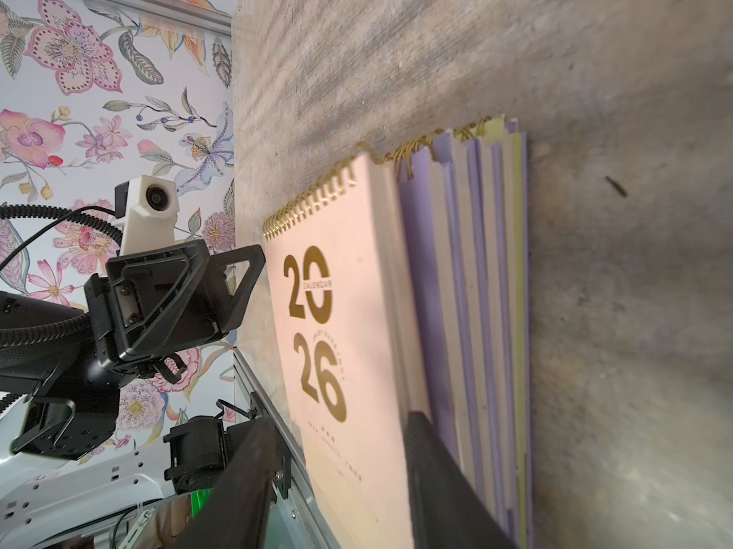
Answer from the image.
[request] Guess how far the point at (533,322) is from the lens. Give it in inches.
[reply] Approximately 5.9 inches.
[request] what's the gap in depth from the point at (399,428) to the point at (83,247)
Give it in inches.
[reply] The point at (83,247) sits 18.4 inches further back.
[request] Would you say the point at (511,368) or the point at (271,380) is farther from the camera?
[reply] The point at (271,380) sits farther back.
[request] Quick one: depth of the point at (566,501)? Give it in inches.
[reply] 5.7 inches, roughly.
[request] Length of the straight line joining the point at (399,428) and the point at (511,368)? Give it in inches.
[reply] That's roughly 2.2 inches.
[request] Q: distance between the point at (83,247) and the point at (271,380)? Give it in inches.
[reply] Approximately 19.3 inches.
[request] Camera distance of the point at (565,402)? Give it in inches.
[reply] The camera is 5.6 inches from the point at (565,402).
